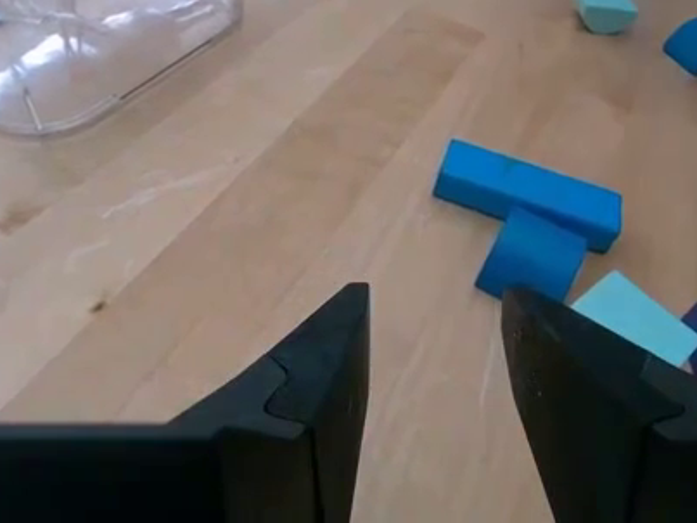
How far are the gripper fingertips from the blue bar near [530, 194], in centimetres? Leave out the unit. 12.8
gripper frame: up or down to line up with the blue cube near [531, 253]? down
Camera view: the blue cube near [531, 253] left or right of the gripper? right
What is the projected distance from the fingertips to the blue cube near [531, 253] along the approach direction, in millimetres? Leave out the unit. 86
